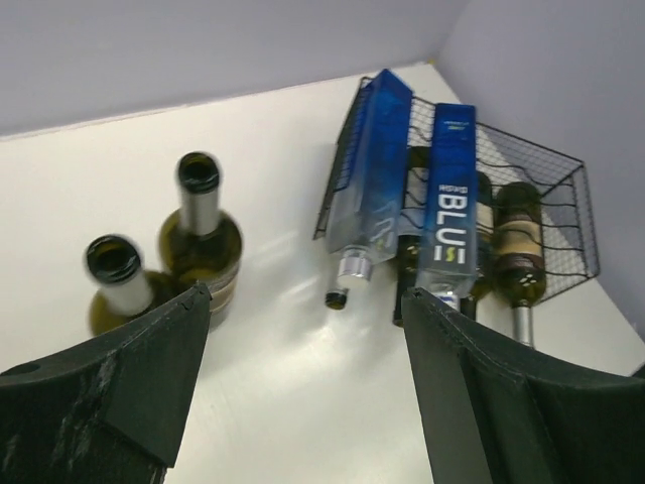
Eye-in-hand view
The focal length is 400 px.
Query: Identify whether the standing bottles @ 205,249 is left or right of the gripper in the image.
(a) left
(b) right
Result: (a)
Query: Estimate how much forward motion is left before the fingertips draw level with the standing bottles @ 205,249.
(a) 12.5 cm
(b) 6.0 cm
Result: (a)
